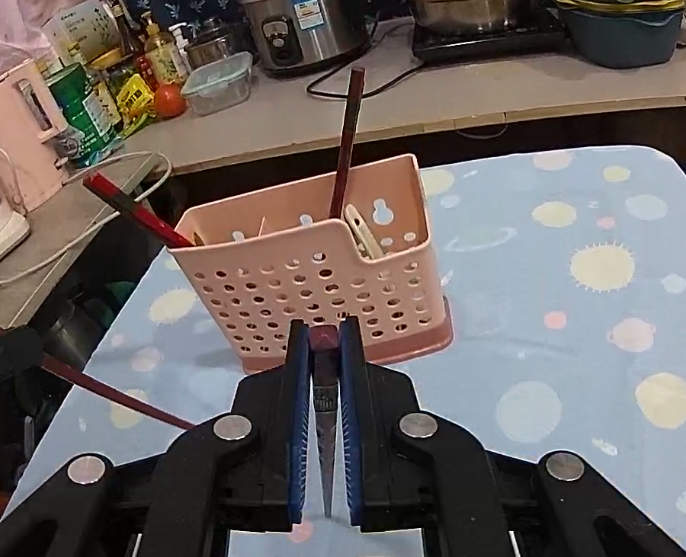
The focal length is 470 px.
Q1. In this image, which is closer: point x=305, y=196 or point x=290, y=142? Tell me briefly.
A1. Going with point x=305, y=196.

Q2. Need the camera-distance difference: point x=138, y=96 minus point x=418, y=235. Round it. Tell me briefly.
A2. Approximately 0.62 metres.

Q3. Which one is more distant from the lens: point x=615, y=349 or point x=500, y=184? Tell me briefly.
A3. Point x=500, y=184.

